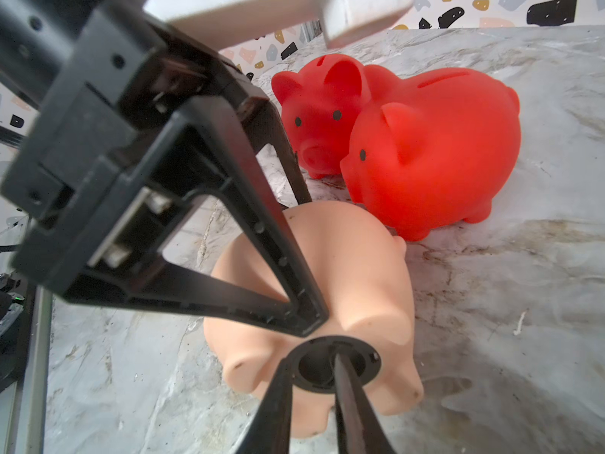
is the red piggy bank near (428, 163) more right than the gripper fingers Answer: yes
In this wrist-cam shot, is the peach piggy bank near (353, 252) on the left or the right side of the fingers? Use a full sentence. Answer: Relative to the gripper, the peach piggy bank near (353, 252) is on the right.
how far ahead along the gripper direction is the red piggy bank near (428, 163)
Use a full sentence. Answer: The fingertips would draw even with the red piggy bank near (428, 163) after a forward move of 0.087 metres.
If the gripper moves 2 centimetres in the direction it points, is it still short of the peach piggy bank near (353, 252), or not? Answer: yes
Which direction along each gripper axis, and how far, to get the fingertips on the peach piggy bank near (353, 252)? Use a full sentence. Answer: In the gripper's own frame, the offset from the fingertips to the peach piggy bank near (353, 252) is 0.016 metres to the right, 0.028 metres up and 0.033 metres forward.
